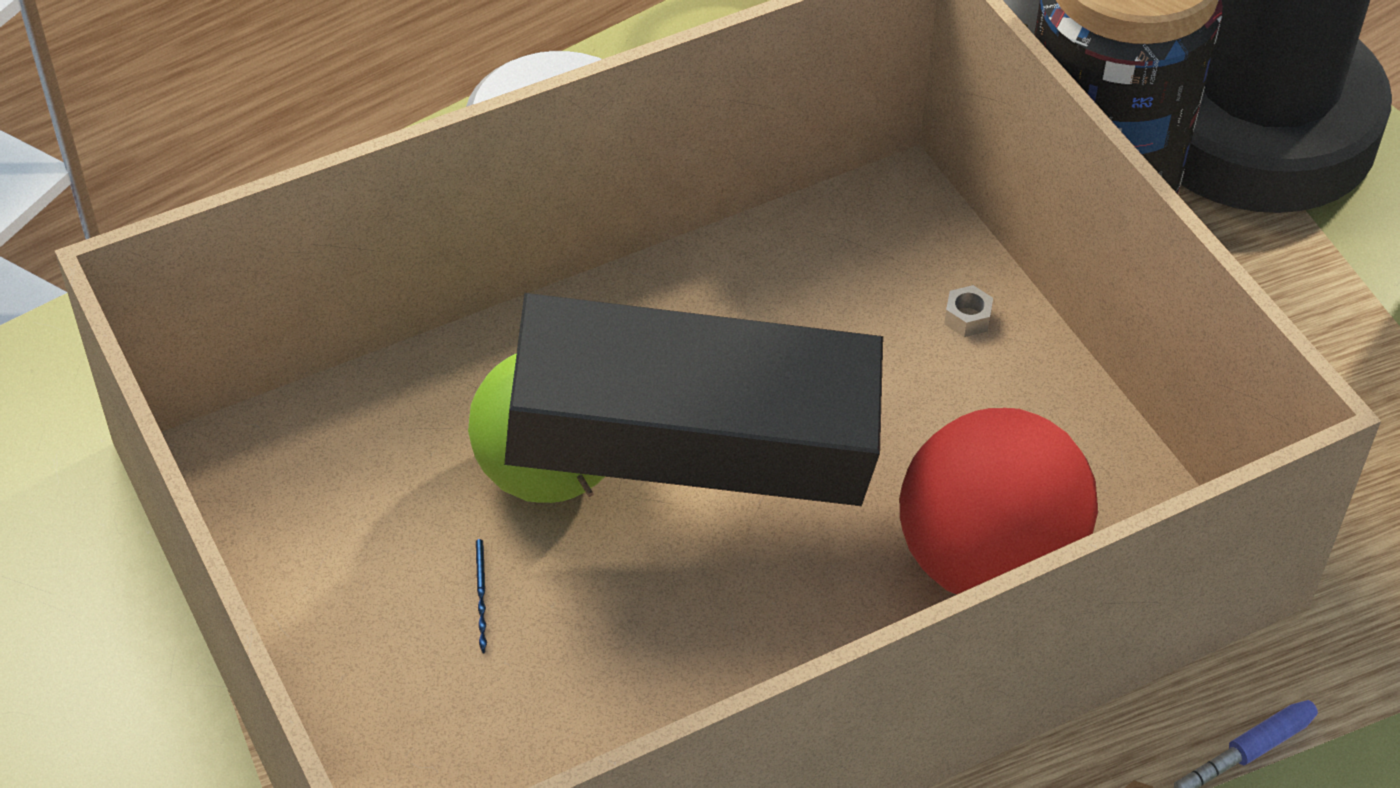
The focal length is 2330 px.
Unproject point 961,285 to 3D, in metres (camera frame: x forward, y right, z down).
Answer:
(1.042, 0.117, -0.048)

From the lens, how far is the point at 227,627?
809 mm

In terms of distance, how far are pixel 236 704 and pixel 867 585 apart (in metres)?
0.253

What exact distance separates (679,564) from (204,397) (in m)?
0.215

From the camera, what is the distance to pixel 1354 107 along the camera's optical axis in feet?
3.511

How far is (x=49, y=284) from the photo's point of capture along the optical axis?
208.9cm

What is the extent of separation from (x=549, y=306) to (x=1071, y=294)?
0.826 ft

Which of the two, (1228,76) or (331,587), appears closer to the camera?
(331,587)

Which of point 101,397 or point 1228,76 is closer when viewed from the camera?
point 101,397

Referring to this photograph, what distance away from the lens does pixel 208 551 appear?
0.804 meters

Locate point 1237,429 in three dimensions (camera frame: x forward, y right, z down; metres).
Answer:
(0.928, 0.214, 0.014)

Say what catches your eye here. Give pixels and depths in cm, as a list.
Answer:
- plug (1253, 743): 88.7 cm

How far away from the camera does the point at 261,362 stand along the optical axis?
98.4 centimetres

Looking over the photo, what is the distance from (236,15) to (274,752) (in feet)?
5.334

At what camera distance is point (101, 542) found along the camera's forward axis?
3.126 ft

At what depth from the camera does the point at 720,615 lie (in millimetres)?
930

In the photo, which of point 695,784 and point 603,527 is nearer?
point 695,784

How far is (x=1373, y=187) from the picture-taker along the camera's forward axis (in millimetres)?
1087
